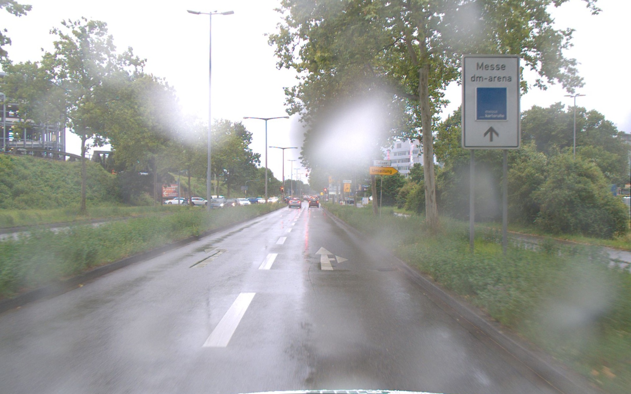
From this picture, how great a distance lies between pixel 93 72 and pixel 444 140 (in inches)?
986

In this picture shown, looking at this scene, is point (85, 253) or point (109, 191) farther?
point (109, 191)

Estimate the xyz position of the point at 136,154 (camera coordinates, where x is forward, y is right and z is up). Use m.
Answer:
(44.68, -15.54, 3.13)

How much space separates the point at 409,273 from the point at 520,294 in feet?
17.3

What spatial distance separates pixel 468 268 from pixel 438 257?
1240mm

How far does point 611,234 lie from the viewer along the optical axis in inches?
853

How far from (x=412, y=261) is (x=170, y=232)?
24.9ft

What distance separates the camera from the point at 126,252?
465 inches

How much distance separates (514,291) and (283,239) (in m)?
13.5

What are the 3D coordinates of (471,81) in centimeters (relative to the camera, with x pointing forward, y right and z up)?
(1001, 285, 202)

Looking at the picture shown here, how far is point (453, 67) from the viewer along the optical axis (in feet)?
33.1

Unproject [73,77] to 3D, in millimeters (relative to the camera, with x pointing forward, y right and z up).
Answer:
(34050, -15863, 7100)

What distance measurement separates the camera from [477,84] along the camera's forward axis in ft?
33.0

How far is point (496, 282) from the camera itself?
7.07m

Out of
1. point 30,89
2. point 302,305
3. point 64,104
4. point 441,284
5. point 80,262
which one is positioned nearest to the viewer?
point 302,305

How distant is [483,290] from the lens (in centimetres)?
696

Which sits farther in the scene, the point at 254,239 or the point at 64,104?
the point at 64,104

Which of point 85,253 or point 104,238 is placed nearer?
point 85,253

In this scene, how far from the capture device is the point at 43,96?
1194 inches

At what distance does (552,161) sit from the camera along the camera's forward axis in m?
25.8

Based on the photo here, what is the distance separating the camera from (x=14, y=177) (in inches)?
1966

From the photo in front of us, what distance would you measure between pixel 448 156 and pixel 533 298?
15.7 feet

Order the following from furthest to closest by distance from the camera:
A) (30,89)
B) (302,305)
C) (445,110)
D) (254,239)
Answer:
(30,89)
(254,239)
(445,110)
(302,305)
